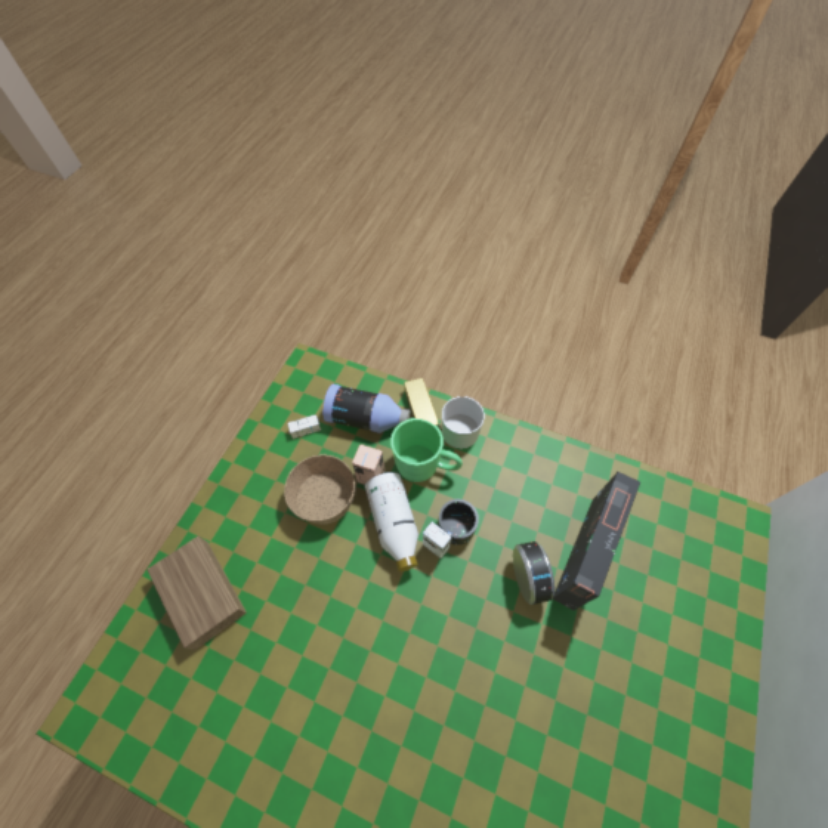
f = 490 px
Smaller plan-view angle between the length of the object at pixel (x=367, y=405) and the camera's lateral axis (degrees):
14 degrees
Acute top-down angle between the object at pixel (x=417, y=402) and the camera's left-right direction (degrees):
74 degrees
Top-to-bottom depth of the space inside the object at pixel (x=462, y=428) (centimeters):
5.6 centimeters
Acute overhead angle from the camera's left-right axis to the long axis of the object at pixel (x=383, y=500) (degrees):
73 degrees
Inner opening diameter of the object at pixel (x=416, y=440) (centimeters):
7.6 centimeters
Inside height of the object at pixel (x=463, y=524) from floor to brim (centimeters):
4.1 centimeters
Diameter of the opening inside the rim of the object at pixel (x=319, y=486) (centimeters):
10.8 centimeters
